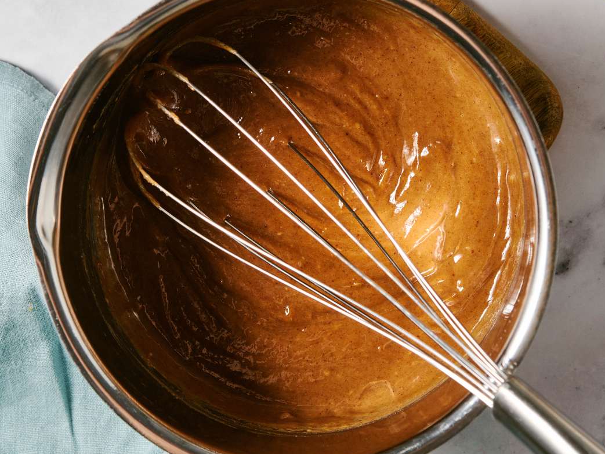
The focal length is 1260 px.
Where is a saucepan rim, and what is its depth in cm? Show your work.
Position in the image: (57, 166)
Edge pixels: (31, 166), (549, 279)
Apparent size = √((549 − 31)² + (279 − 166)²) = 530 px
Actual size ≈ 17.6 cm
Distance from the camera = focal length × actual size / apparent size = 1260 × 17.6 / 530 = 41.8 cm
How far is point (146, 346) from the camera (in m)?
0.47
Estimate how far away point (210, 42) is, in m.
0.47
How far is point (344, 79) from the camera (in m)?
0.48
